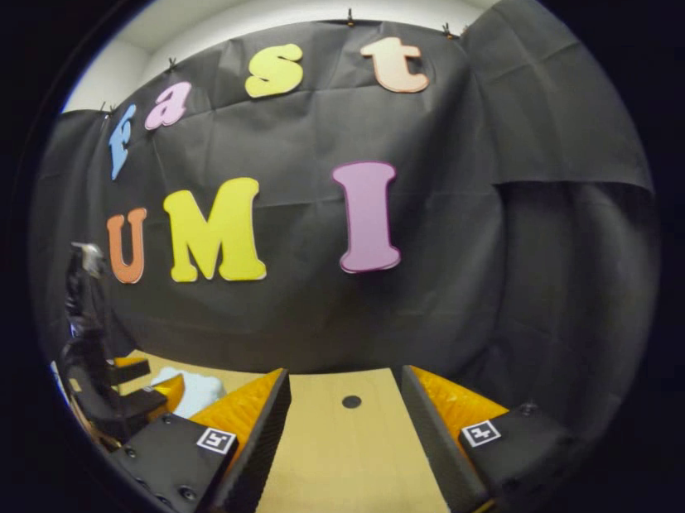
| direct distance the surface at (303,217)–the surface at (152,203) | 53.1cm |
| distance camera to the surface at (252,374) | 74.7cm |
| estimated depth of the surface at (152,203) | 67.3cm |
